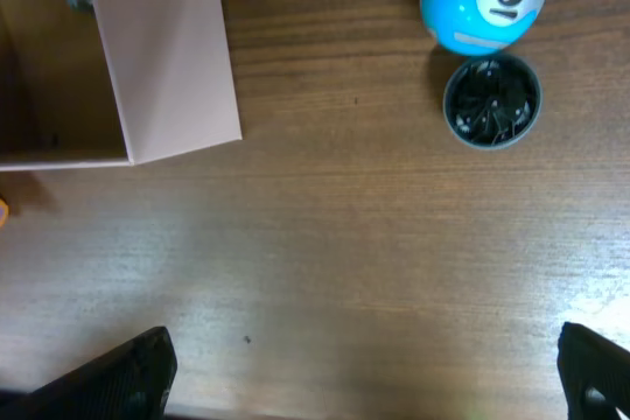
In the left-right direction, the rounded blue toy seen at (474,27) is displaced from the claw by 5 centimeters to the right.
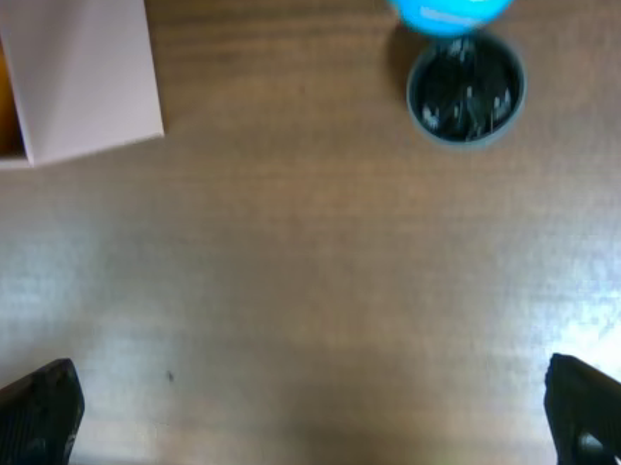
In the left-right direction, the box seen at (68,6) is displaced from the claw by 10 centimeters to the left.
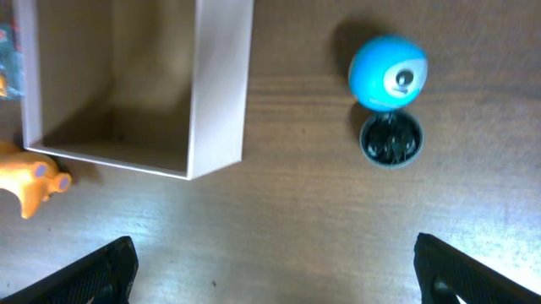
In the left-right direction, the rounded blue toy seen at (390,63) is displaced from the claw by 9 centimeters to the right.
